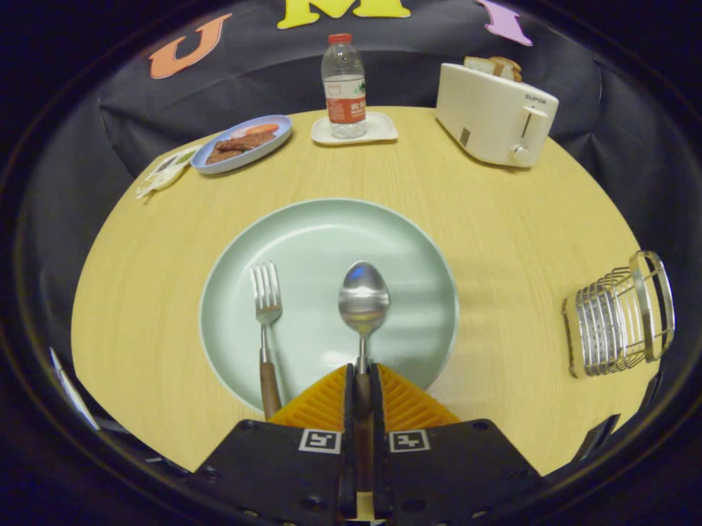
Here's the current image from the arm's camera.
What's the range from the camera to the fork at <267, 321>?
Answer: The camera is 17.4 centimetres from the fork at <267, 321>.
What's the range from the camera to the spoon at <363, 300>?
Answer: The camera is 16.6 centimetres from the spoon at <363, 300>.
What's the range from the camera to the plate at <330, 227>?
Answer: The camera is 22.3 centimetres from the plate at <330, 227>.
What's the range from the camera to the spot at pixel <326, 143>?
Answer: The camera is 33.1 centimetres from the spot at pixel <326, 143>.
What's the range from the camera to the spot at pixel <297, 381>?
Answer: The camera is 15.2 centimetres from the spot at pixel <297, 381>.
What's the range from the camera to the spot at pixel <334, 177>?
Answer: The camera is 28.7 centimetres from the spot at pixel <334, 177>.
